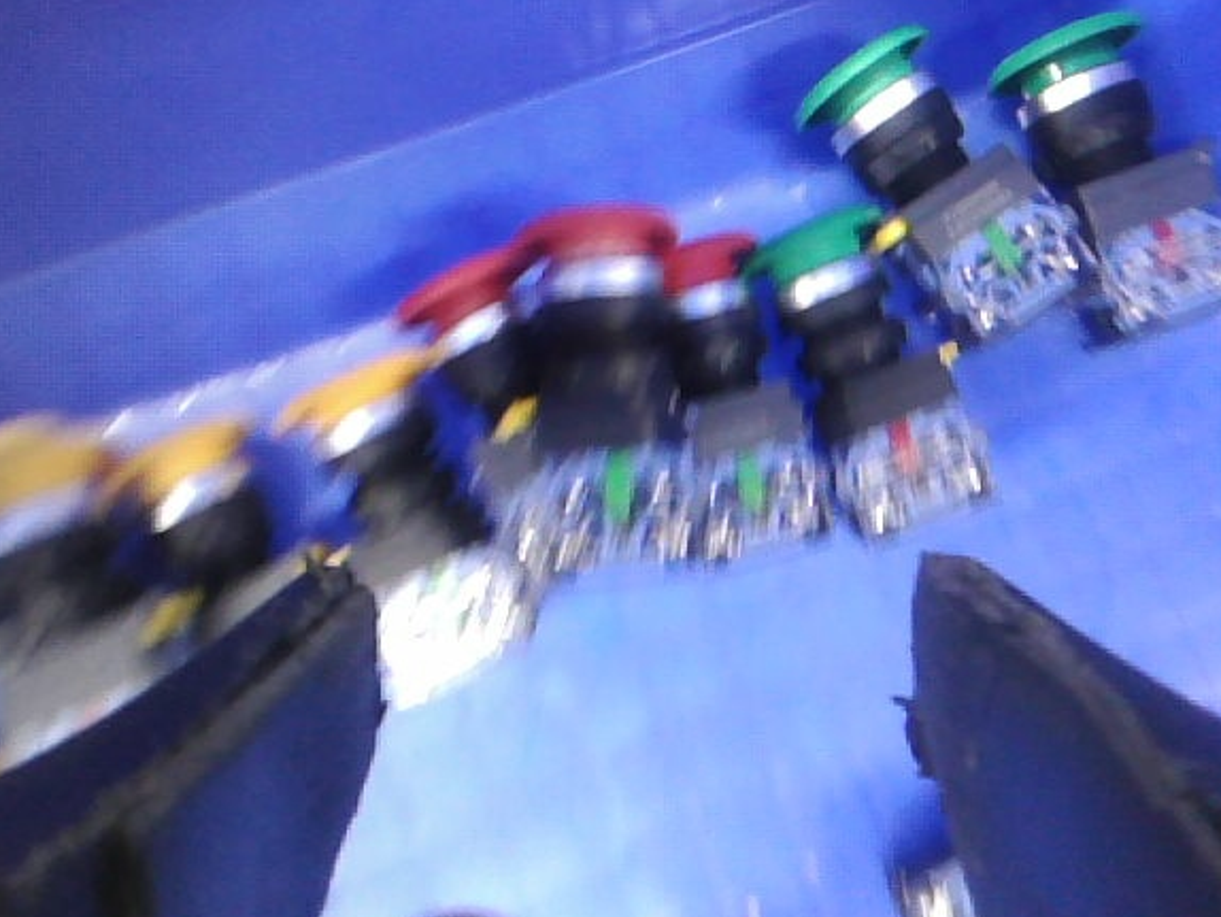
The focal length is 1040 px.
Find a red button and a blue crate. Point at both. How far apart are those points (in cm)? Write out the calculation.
Red button: pixel (481, 279), depth: about 24.7 cm
Blue crate: pixel (226, 135), depth: about 24.7 cm
Difference in the image plane: about 6.9 cm
Depth difference = 24.7 - 24.7 = 0.0 cm
Total distance = sqrt(difference in the image plane^2 + depth difference^2) = sqrt(6.9^2 + 0.0^2) = 6.9 cm
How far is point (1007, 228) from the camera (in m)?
0.252
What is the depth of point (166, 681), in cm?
8.7
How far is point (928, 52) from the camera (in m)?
0.286
